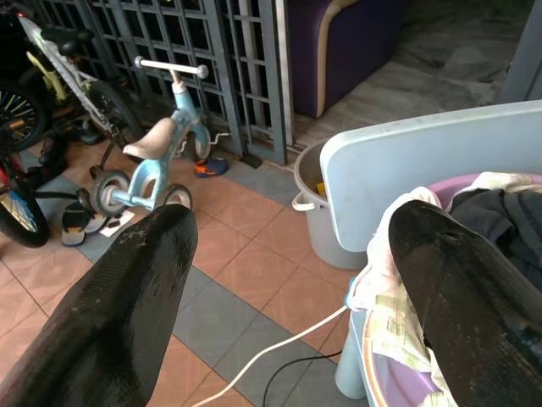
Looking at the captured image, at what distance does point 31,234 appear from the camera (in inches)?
43.71

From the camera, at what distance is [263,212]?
1.233 metres

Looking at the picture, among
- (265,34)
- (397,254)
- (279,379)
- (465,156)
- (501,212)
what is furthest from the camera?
(265,34)

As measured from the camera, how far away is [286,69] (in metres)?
1.259

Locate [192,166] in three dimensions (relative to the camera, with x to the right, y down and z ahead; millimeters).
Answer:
(-349, -152, 1473)

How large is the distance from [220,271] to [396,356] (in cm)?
86.6

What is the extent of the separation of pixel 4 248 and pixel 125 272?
152.5 centimetres

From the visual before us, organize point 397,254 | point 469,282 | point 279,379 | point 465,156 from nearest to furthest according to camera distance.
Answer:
1. point 469,282
2. point 397,254
3. point 465,156
4. point 279,379

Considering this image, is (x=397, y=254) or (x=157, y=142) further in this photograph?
(x=157, y=142)

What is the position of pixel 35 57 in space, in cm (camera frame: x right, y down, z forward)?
(-106.9, -65.0, 153.0)

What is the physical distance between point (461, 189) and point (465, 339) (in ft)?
1.274

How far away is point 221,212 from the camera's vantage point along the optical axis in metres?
1.262

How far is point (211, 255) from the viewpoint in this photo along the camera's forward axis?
1129 millimetres

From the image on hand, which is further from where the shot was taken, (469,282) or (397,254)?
(397,254)

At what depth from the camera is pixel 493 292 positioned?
0.201 feet

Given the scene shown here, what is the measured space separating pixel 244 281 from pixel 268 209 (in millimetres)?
295

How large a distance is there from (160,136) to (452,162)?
1.007 m

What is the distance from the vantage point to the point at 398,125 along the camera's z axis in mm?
420

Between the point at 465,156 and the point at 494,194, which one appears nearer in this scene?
the point at 494,194

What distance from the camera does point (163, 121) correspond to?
1.242m

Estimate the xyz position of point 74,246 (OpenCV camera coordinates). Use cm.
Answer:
(-70.5, 15.7, 120.2)

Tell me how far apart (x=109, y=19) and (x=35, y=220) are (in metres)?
0.912

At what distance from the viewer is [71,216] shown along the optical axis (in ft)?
4.137
